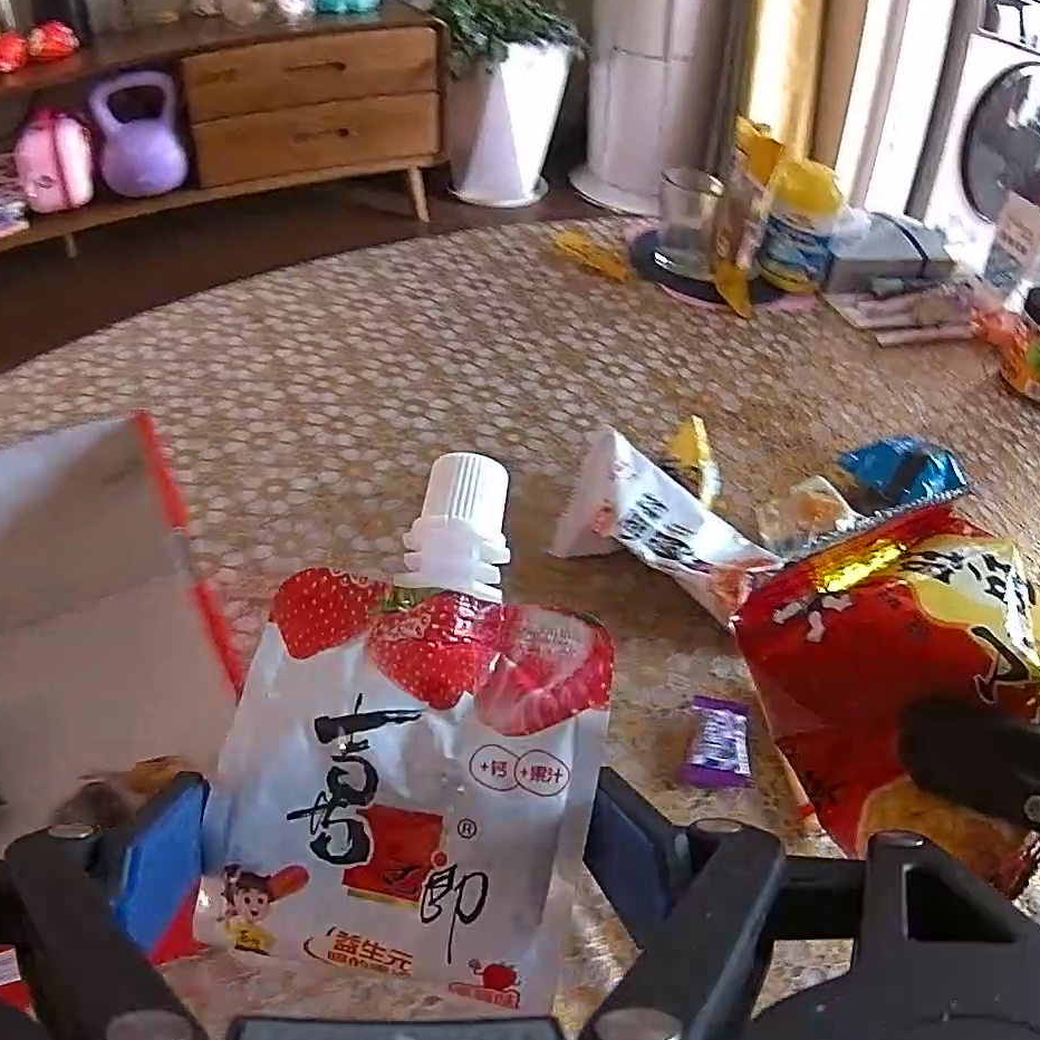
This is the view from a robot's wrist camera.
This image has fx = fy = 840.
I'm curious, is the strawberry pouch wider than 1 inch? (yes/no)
Yes
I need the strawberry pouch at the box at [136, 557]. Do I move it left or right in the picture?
Left
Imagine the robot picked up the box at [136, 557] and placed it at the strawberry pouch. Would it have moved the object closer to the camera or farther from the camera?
Closer
